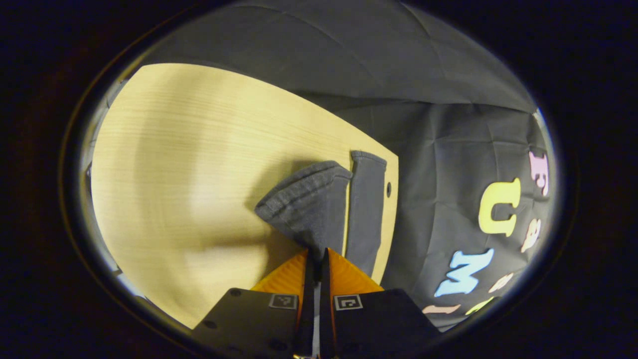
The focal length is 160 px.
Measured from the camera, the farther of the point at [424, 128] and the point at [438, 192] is the point at [424, 128].
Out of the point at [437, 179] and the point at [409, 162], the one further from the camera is the point at [409, 162].
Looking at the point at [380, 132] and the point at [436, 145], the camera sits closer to the point at [436, 145].
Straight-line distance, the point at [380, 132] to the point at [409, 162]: 320 mm.
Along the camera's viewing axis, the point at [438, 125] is 753 mm out.
